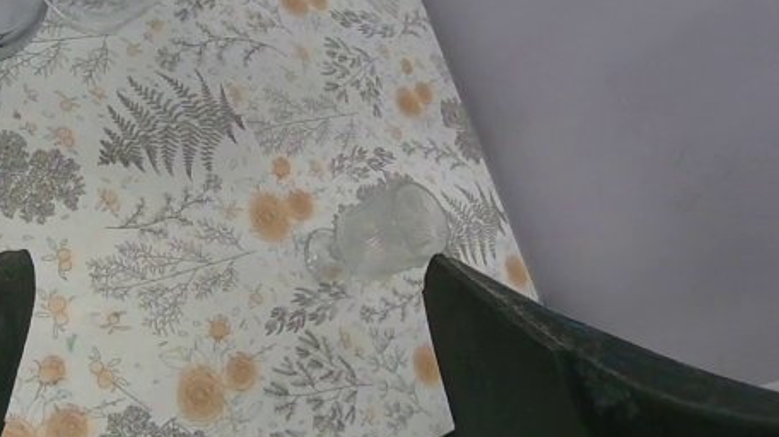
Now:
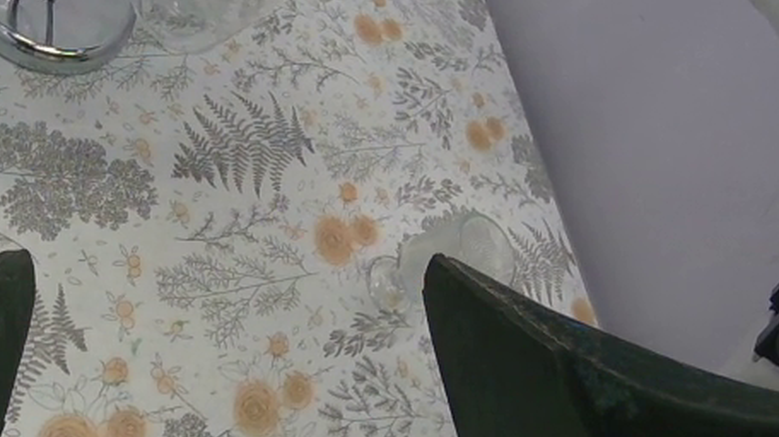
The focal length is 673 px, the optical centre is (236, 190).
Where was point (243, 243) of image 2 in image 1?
[177, 227]
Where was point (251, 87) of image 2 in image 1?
[176, 66]
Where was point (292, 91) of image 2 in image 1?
[219, 67]
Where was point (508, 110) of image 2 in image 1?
[435, 74]
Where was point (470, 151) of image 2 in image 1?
[401, 117]
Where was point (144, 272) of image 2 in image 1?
[75, 265]
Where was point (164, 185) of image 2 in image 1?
[91, 173]
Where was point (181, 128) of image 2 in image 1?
[105, 113]
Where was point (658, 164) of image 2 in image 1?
[580, 120]
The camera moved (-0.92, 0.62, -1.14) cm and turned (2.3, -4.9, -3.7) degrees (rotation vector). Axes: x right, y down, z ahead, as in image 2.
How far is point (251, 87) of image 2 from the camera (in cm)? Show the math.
Same point in image 1: (176, 66)
Lens distortion: small
With the camera's turn undone = (176, 66) rotated by (-2.3, 4.9, 3.7) degrees = (241, 92)
Disparity in x = 241 - 251 = -10 px
Pixels from centre = 241 - 236 = 5 px
Depth = (focal length × move right - pixels from centre × move ahead) / disparity = (673 × (-0.92) - 5 × (-1.14)) / (-10) = (-619.16 - (-5.7)) / (-10) = -613.46 / (-10) = 61.3 cm
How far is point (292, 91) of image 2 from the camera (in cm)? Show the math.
Same point in image 1: (219, 67)
Lens distortion: small
With the camera's turn undone = (219, 67) rotated by (-2.3, 4.9, 3.7) degrees = (284, 96)
Disparity in x = 284 - 292 = -8 px, too small to triangulate
Depth ≈ 64.2 cm
